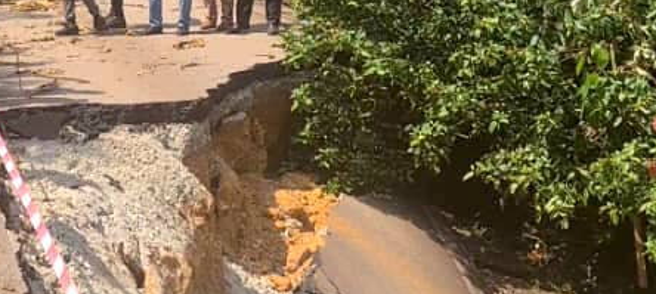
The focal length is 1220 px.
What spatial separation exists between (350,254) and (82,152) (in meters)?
1.81

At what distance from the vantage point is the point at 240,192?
27.3 feet

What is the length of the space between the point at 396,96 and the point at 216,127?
1.27m

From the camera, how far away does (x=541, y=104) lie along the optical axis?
295 inches

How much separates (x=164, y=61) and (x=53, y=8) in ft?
15.2

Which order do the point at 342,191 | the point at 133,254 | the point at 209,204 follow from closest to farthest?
the point at 133,254
the point at 209,204
the point at 342,191

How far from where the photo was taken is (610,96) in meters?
6.98

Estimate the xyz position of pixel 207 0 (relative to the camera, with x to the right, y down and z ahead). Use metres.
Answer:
(-1.17, -1.43, 11.85)

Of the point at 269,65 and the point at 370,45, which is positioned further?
the point at 269,65

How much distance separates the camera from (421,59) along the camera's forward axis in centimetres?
817

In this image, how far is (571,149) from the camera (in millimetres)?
7407

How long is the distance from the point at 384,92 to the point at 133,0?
278 inches

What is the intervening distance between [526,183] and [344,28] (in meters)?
1.80

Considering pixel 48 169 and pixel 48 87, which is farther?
pixel 48 87

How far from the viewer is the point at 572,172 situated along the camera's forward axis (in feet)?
24.1

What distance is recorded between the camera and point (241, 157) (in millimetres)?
8820

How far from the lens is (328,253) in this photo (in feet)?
25.0

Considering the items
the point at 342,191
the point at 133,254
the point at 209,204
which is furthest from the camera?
the point at 342,191

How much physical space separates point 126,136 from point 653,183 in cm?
310

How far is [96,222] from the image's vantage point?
5.93 m

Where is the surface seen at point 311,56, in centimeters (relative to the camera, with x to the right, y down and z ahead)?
(-12, -62, 835)

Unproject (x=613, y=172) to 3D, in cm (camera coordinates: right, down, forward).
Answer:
(154, 13, 688)
